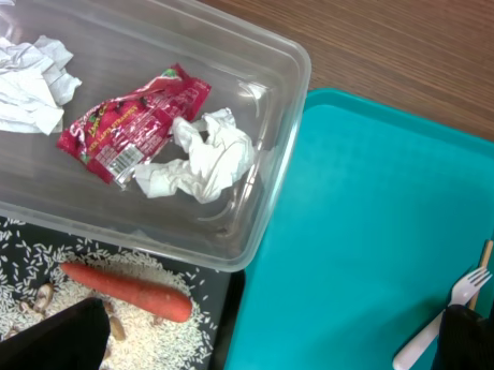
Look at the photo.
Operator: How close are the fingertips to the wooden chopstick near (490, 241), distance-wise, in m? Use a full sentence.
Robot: The straight-line distance between the gripper tips and the wooden chopstick near (490, 241) is 0.419 m.
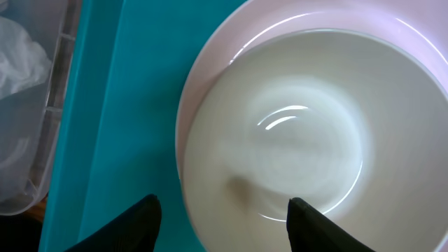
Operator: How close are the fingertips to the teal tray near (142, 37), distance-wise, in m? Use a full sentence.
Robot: The straight-line distance between the gripper tips and the teal tray near (142, 37) is 0.115 m.
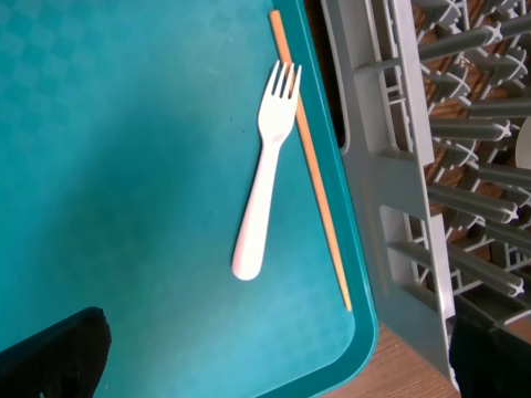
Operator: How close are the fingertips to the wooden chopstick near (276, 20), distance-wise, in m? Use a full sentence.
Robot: The straight-line distance between the gripper tips and the wooden chopstick near (276, 20) is 0.214 m.
